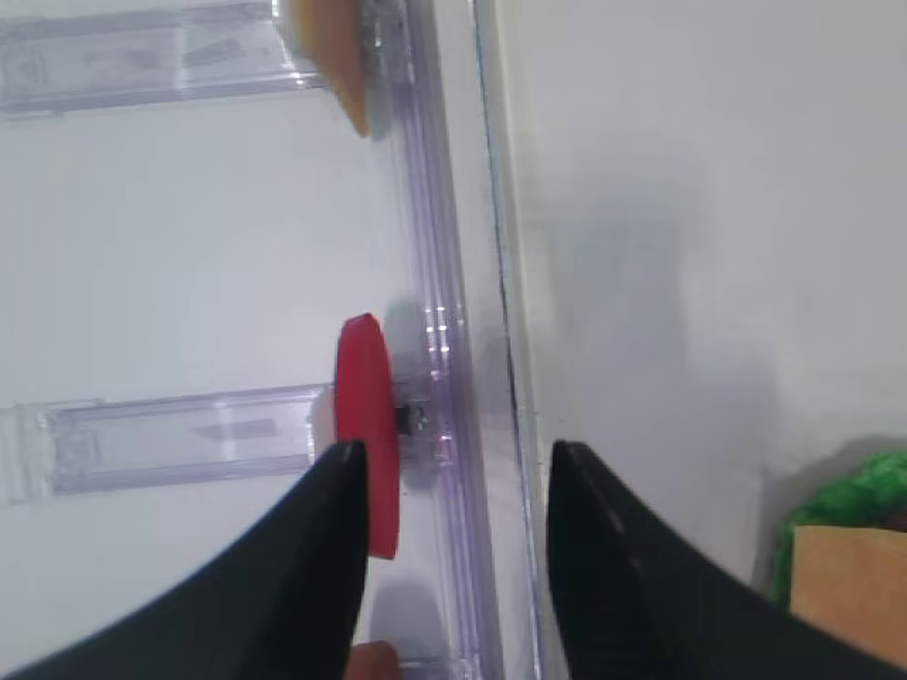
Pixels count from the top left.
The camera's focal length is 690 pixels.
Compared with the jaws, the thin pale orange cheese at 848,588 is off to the right.
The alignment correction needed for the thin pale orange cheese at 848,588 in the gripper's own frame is 0.127 m right and 0.097 m down.
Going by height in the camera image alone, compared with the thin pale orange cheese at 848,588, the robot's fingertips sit higher.
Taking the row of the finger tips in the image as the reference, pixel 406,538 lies below it.
